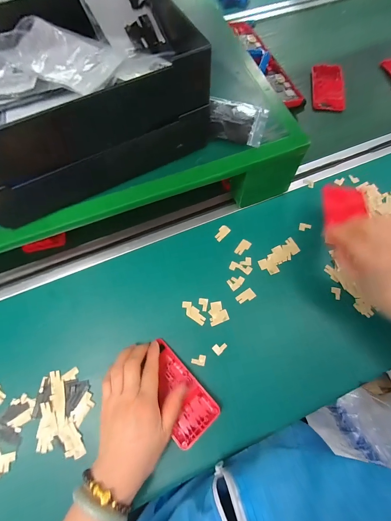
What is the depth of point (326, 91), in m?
0.513
